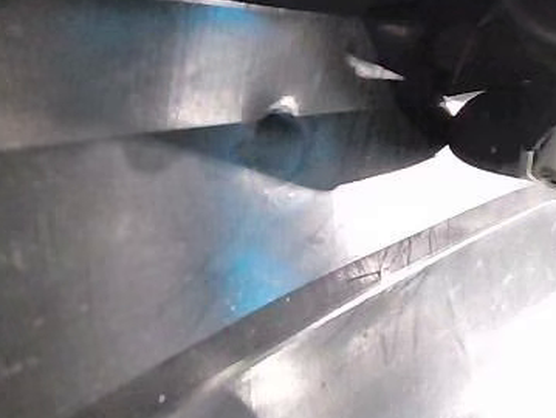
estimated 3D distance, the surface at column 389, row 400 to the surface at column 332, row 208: 3.7 cm
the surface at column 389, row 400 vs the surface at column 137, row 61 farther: the surface at column 389, row 400
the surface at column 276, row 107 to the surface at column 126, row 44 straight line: 2.4 cm
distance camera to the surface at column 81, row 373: 5.9 cm
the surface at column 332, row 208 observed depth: 8.2 cm
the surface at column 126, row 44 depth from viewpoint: 6.3 cm
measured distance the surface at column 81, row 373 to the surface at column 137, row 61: 4.0 cm
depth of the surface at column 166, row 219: 6.5 cm
